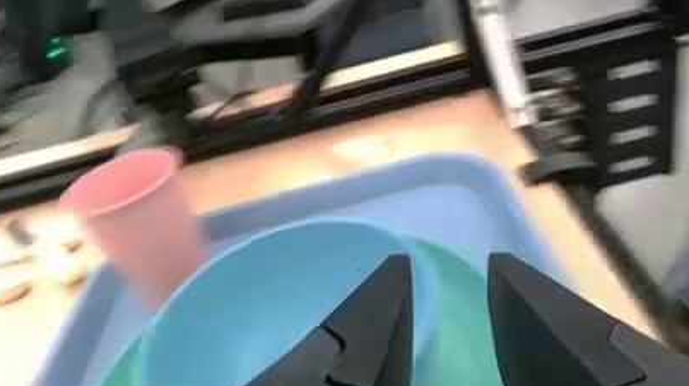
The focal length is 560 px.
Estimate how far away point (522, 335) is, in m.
0.084
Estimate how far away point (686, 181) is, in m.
1.749
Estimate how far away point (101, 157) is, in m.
0.683
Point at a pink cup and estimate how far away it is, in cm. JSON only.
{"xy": [142, 210], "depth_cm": 39.0}
